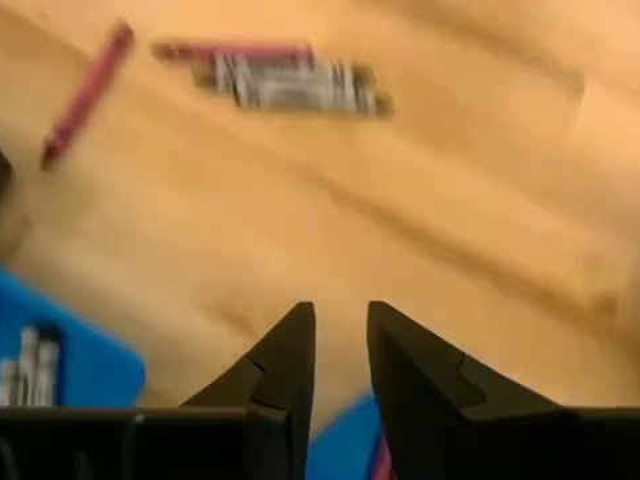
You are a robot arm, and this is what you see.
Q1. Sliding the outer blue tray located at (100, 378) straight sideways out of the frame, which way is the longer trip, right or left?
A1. Right.

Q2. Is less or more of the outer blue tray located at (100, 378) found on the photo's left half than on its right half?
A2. More.

